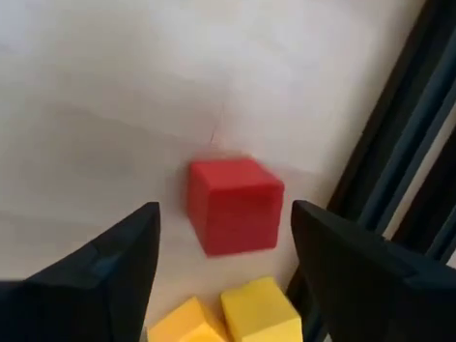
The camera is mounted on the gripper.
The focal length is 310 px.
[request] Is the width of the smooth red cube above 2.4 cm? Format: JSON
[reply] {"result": true}
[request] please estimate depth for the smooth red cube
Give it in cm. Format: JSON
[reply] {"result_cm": 11.3}
